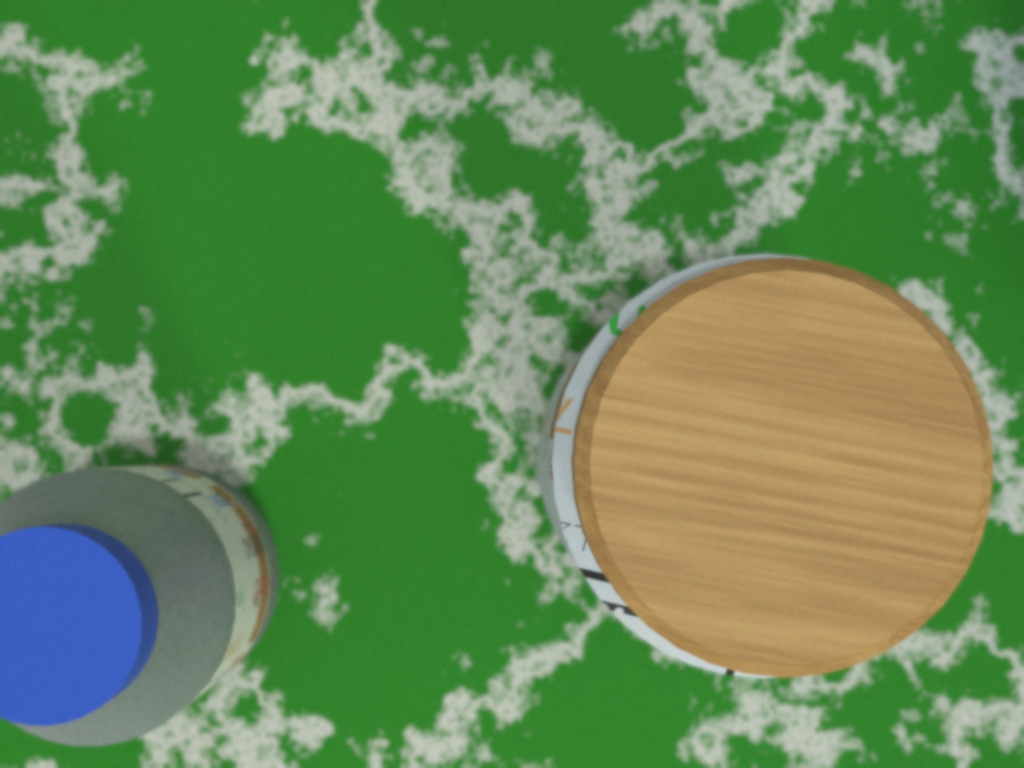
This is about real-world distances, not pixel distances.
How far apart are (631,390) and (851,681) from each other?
151mm

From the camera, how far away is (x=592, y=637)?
36.5 centimetres

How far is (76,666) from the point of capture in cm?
26.5

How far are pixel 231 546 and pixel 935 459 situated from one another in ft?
0.431

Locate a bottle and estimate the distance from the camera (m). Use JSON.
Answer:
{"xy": [126, 597], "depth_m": 0.265}

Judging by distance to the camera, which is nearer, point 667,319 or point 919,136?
point 667,319

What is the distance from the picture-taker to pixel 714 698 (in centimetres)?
36.5

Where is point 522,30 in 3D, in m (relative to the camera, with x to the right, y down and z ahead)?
(0.002, -0.074, 0.369)

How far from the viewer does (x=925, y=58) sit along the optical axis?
1.213ft

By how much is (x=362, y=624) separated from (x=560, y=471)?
0.121m

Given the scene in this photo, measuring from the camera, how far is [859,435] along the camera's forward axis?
0.782 feet

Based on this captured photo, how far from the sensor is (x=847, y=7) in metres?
0.370

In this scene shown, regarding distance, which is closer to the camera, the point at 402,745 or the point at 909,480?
the point at 909,480

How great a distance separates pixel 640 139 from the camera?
369 mm

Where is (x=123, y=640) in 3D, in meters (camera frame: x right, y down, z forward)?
(-0.059, 0.039, 0.265)

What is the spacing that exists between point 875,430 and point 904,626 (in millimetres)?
27

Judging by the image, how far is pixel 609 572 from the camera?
0.239 m
